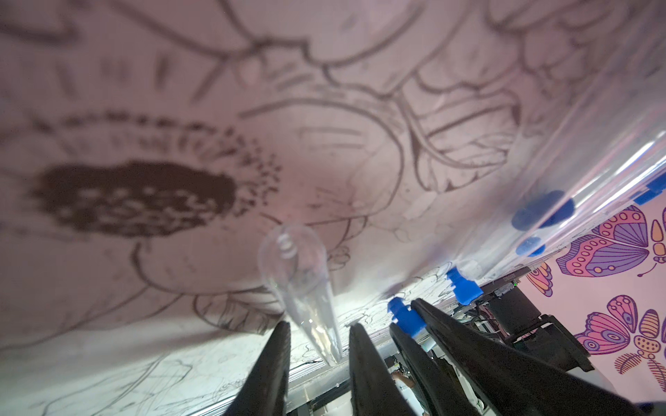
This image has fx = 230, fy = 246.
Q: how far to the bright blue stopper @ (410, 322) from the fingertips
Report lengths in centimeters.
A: That's about 6.3 centimeters.
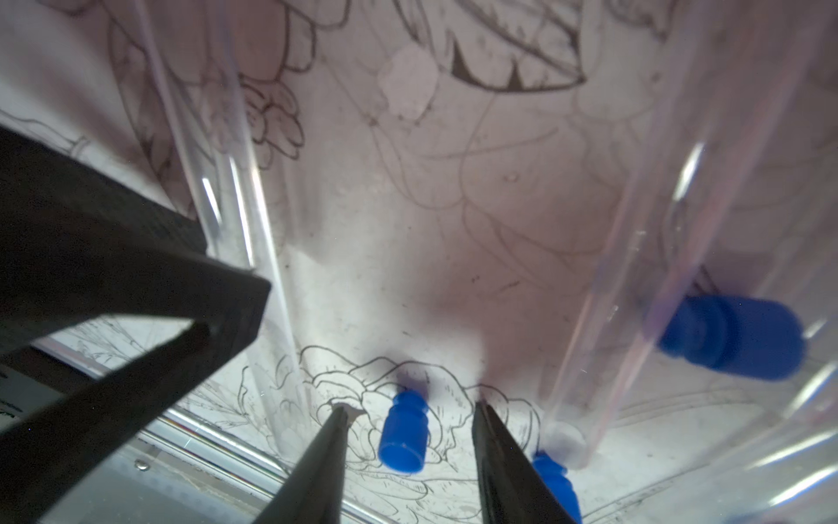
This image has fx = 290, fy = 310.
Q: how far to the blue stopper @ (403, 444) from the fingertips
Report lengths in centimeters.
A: That's about 0.8 centimeters.
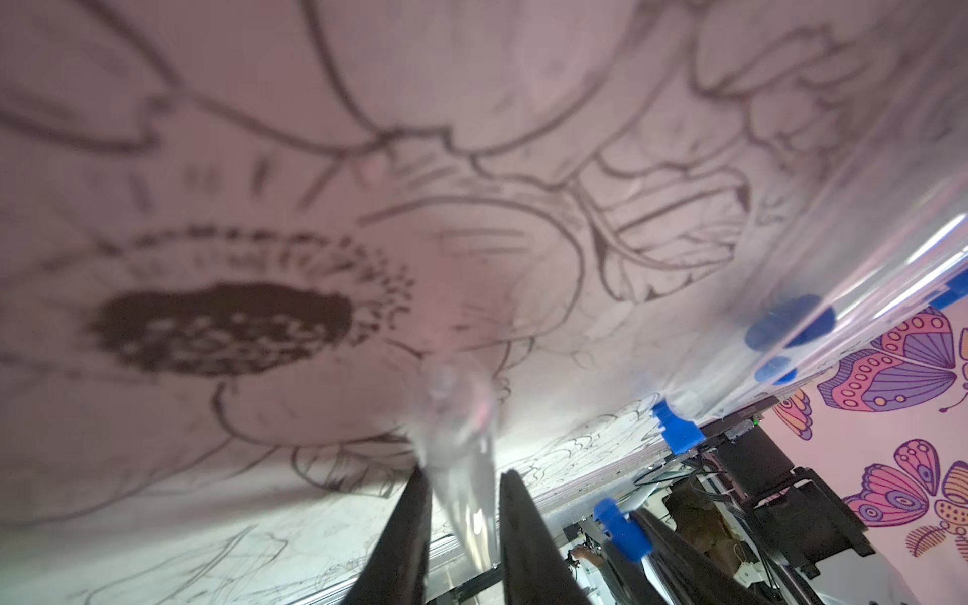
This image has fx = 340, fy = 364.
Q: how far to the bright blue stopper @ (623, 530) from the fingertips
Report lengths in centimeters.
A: That's about 7.4 centimeters.
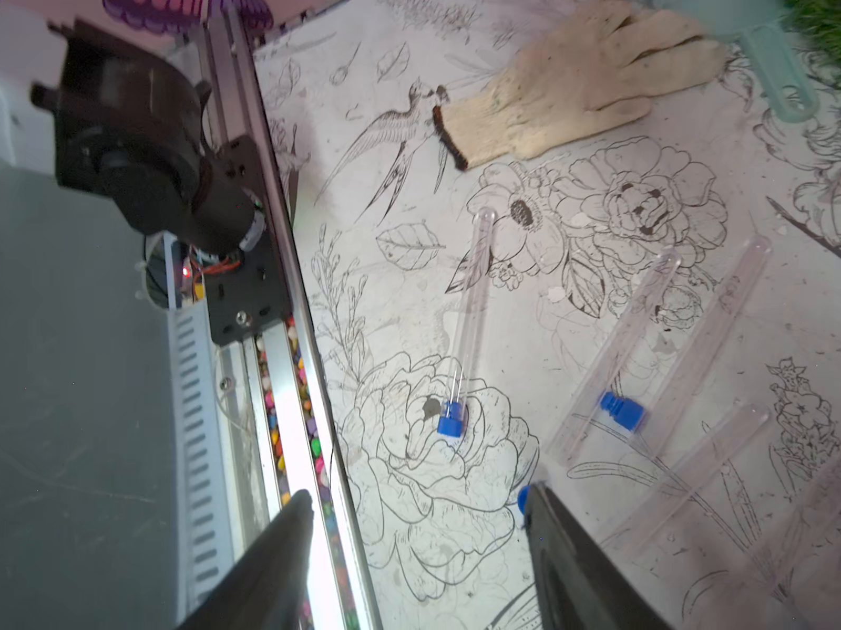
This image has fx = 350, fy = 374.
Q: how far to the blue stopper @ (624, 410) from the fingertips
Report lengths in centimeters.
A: That's about 16.5 centimeters.
